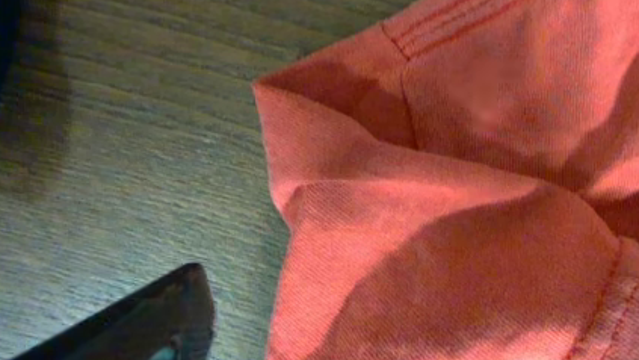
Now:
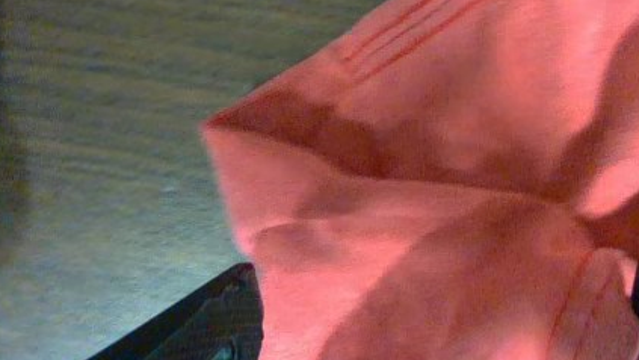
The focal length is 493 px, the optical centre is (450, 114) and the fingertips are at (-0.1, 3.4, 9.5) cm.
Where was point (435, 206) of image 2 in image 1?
[462, 182]
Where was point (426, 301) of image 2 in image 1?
[446, 270]
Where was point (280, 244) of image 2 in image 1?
[315, 200]
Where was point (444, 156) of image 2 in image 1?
[475, 136]
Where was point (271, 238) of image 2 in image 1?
[307, 194]
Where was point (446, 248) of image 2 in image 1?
[468, 222]
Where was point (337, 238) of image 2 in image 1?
[369, 201]
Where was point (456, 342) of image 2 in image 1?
[475, 311]
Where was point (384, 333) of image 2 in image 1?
[404, 295]
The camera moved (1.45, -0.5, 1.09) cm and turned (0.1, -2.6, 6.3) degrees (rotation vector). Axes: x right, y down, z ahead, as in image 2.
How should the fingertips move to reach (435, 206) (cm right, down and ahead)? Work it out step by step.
In image 1: (462, 182)
Lens distortion: small
Corrected for the turn = (462, 182) rotated by (-0.1, 2.6, -6.3) degrees = (492, 180)
Disparity in x = 492 - 435 = 57 px
Pixels from centre = 492 - 450 = 42 px
Depth = (focal length * move right - pixels from centre * move ahead) / disparity = (493 * 1.45 - 42 * 1.09) / 57 = (714.85 - 45.78) / 57 = 669.07 / 57 = 11.7 cm
Right of the camera = (x - centre x) * depth / focal length = (435 - 450) * 11.7 / 493 = -0.4 cm
Down from the camera = (y - centre y) * depth / focal length = (206 - 114) * 11.7 / 493 = 2.2 cm
Offset = (right, down, depth) - fingertips = (-0.4, 2.2, 11.7) - (-0.1, 3.4, 9.5) = (-0.3, -1.2, 2.2) cm
Between the fingers? no
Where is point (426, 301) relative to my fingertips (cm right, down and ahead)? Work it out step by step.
In image 1: (446, 270)
Lens distortion: small
Corrected for the turn = (446, 270) rotated by (-0.1, 2.6, -6.3) degrees = (486, 269)
Disparity in x = 486 - 426 = 60 px
Pixels from centre = 486 - 450 = 36 px
Depth = (focal length * move right - pixels from centre * move ahead) / disparity = (493 * 1.45 - 36 * 1.09) / 60 = (714.85 - 39.24) / 60 = 675.61 / 60 = 11.3 cm
Right of the camera = (x - centre x) * depth / focal length = (426 - 450) * 11.3 / 493 = -0.6 cm
Down from the camera = (y - centre y) * depth / focal length = (301 - 114) * 11.3 / 493 = 4.3 cm
Offset = (right, down, depth) - fingertips = (-0.6, 4.3, 11.3) - (-0.1, 3.4, 9.5) = (-0.5, 0.9, 1.8) cm
Between the fingers? maybe
